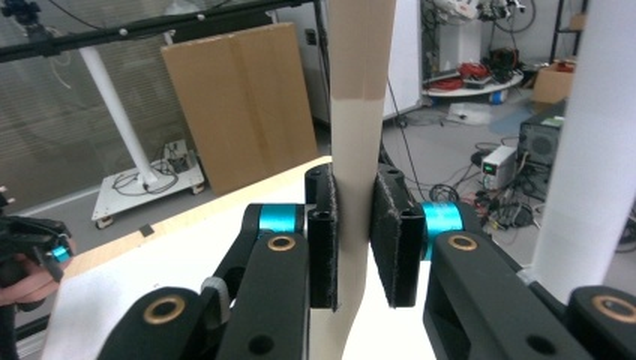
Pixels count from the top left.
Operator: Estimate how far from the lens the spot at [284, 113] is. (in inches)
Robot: About 79.0 in
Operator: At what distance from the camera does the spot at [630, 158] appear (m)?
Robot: About 0.079 m
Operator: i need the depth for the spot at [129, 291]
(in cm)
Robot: About 49.0 cm
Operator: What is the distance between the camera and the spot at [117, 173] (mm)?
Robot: About 2379 mm
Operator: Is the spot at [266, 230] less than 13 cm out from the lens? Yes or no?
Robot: Yes
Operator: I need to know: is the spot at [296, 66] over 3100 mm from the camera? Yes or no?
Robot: No
